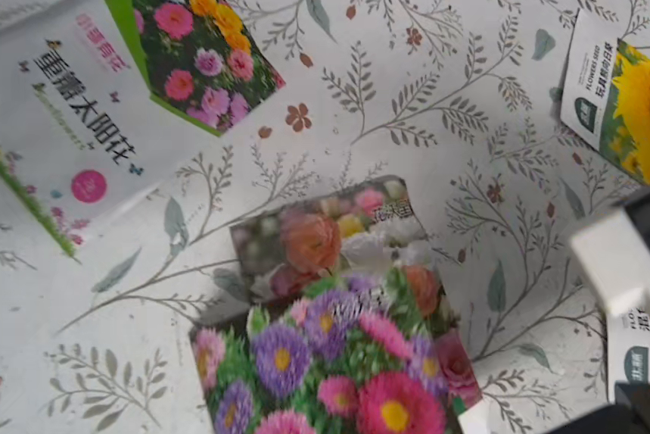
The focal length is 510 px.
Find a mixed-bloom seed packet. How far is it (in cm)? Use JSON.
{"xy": [97, 92], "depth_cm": 26.4}
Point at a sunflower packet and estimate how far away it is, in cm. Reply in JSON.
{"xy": [646, 121], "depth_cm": 41.3}
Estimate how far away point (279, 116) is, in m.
0.300
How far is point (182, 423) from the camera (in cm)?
24.1
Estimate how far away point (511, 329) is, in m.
0.320
